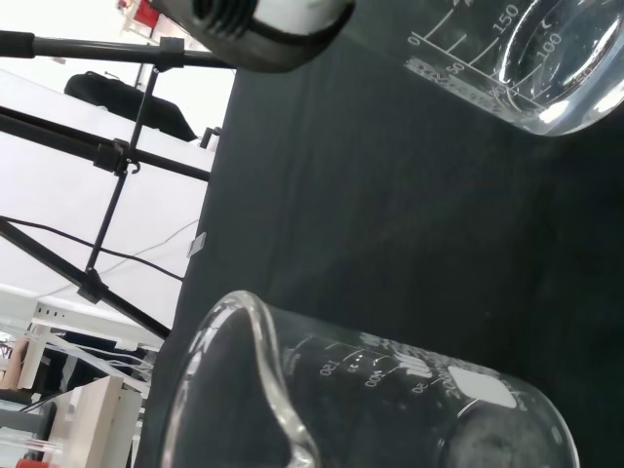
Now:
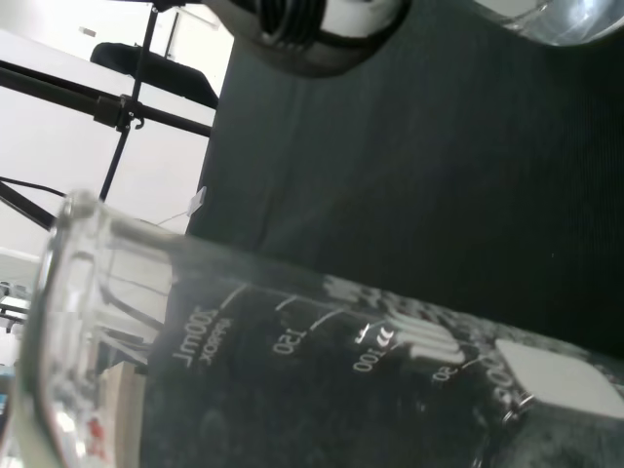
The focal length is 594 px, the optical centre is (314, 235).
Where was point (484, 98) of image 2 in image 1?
[444, 198]
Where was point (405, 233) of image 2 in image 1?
[389, 289]
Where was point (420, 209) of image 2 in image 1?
[400, 272]
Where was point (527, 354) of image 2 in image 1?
[465, 374]
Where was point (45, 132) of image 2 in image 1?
[24, 164]
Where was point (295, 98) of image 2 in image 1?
[293, 168]
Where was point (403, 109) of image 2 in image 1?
[386, 195]
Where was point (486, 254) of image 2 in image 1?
[445, 309]
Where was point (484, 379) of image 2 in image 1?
[441, 386]
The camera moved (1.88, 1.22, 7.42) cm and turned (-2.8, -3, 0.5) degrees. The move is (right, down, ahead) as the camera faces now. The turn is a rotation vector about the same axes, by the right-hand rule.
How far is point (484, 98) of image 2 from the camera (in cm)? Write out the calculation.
Match in image 1: (444, 198)
Lens distortion: small
With the camera's turn undone = (444, 198) rotated by (2.8, 3, -0.5) degrees = (477, 167)
Shift in y = 167 − 98 = 69 px
Pixels from centre = 167 − 235 = -68 px
Depth = (focal length × move down − pixels from centre × move ahead) ÷ shift = (594 × 1.22 − (-68) × 7.42) ÷ 69 = (724.68 − (-504.56)) ÷ 69 = 1229.24 ÷ 69 = 17.8 cm
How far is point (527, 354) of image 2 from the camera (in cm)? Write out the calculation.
Match in image 1: (465, 374)
Lens distortion: small
With the camera's turn undone = (465, 374) rotated by (2.8, 3, -0.5) degrees = (498, 344)
Shift in x = 498 − 527 = -29 px
Pixels from centre = 498 − 314 = 184 px
Depth = (focal length × move right − pixels from centre × move ahead) ÷ shift = (594 × 1.88 − 184 × 7.42) ÷ (-29) = (1116.72 − 1365.28) ÷ (-29) = -248.56 ÷ (-29) = 8.6 cm
